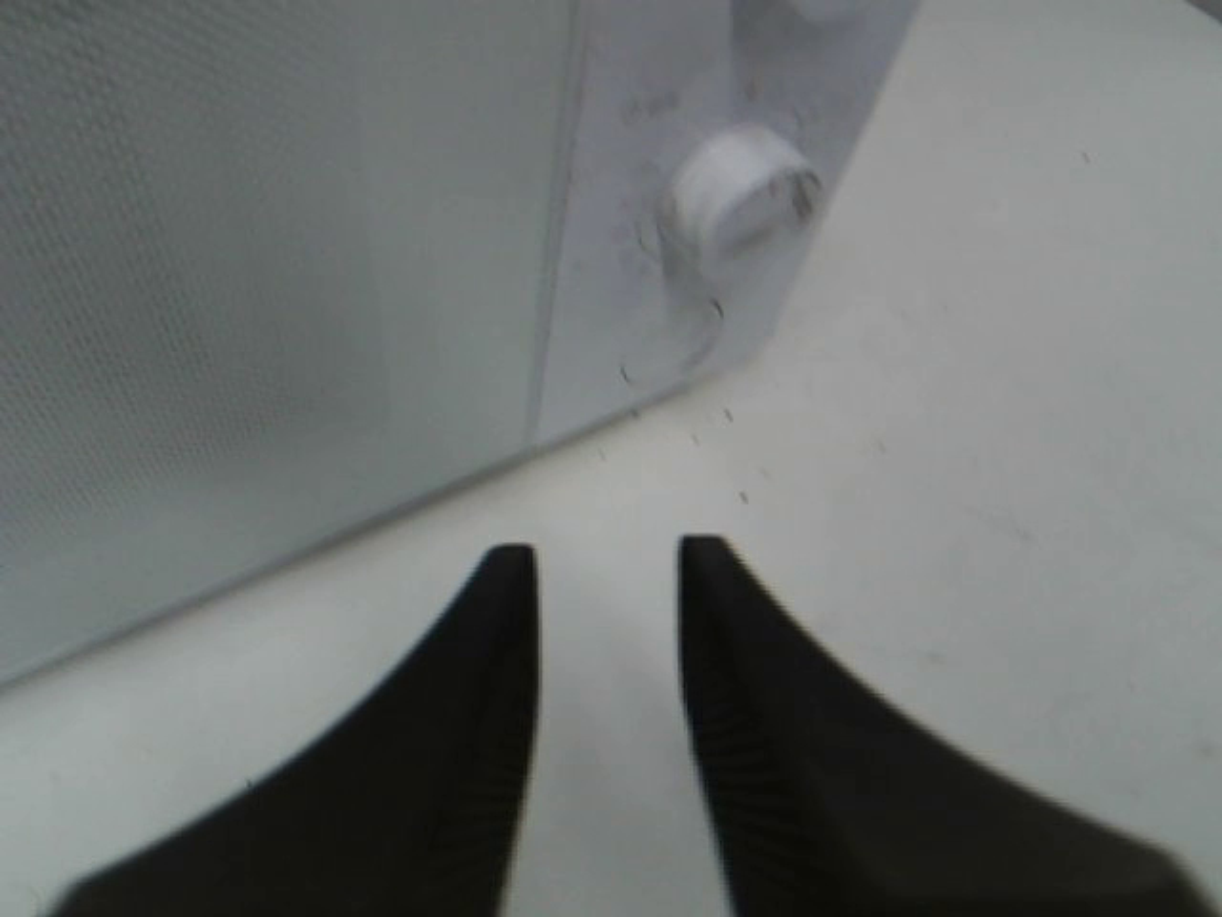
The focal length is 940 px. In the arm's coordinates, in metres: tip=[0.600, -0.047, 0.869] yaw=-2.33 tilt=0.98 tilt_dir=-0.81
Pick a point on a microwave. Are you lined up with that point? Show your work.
Microwave: pixel (337, 256)
Going straight down, the gripper lands at: (551, 874)
Gap right in the image ≈ -0.053 m
Gap up in the image ≈ 0.093 m
Image right, in the arm's axes = (cos(yaw), sin(yaw)) = (cos(-2.33), sin(-2.33)) = (-0.688, -0.725)
Image up, in the arm's axes = (-sin(yaw), cos(yaw)) = (0.725, -0.688)
Move = gap right · image right + gap up · image up = -0.053 · (-0.688, -0.725) + 0.093 · (0.725, -0.688) = (0.104, -0.026) m
Target = tip + move = (0.600, -0.047) + (0.104, -0.026) = (0.704, -0.073) m
Length of the move = √(0.104² + (-0.026)²) = 0.107 m
Lined up (within 0.02 m)? 0.107 ≥ 0.02, so no
